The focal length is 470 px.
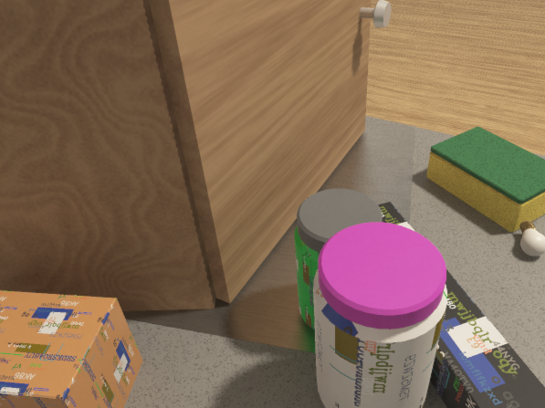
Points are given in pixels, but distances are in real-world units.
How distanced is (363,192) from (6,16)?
356mm

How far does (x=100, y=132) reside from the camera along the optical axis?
29.3 cm

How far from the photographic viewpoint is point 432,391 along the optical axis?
324 millimetres

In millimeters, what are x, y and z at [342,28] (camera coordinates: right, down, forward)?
(68, -170, 450)

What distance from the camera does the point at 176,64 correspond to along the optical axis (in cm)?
26.7

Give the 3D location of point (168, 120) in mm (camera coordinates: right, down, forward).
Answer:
(-63, -50, 286)

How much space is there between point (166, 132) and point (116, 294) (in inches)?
6.45

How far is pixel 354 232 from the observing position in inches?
10.80

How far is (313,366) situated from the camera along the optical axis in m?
0.347

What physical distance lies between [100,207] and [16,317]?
0.086 meters

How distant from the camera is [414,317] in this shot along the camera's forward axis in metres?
0.233

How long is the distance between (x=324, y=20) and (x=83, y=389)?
0.337 m

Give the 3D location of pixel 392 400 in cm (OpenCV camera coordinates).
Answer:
(6.9, 11.3, 27.3)

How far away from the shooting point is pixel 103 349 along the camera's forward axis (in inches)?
11.95

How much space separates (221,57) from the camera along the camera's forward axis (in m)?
0.295

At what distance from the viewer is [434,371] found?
1.041ft
